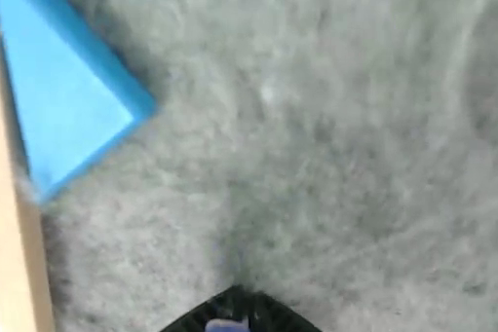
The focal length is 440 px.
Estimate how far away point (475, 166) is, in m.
0.091
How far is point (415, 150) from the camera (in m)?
0.090
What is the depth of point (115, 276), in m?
0.117
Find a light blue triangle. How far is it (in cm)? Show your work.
Location: (62, 92)
Opposite edges: (14, 101), (132, 76)
Size in pixels = sqrt((132 - 14)**2 + (101 - 76)**2) = 121 px
Physical size ~ 2.2 cm
Distance from the camera = focal length * physical size / size in pixels = 440 * 2.2 / 121 = 8.0 cm
